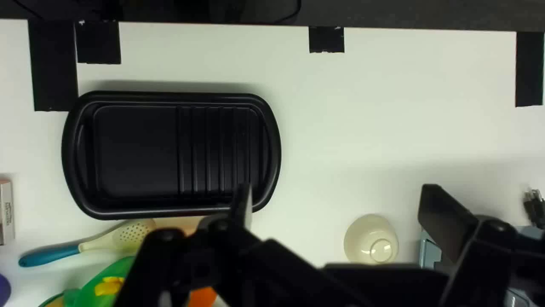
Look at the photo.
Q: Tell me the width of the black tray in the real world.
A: Roughly 15.5 cm.
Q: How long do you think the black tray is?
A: About 25.8 cm, I think.
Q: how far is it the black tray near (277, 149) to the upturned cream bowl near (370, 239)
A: About 18.6 cm, straight-line.
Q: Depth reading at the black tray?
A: Roughly 40.3 cm.
